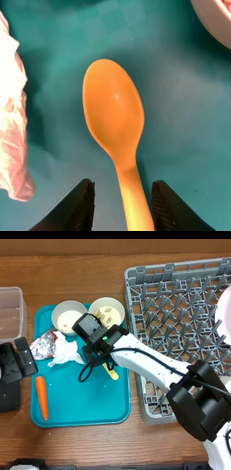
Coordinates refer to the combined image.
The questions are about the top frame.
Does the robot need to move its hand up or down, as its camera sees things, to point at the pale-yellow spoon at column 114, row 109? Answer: up
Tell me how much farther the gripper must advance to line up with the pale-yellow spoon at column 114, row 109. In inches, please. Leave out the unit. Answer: 1.3
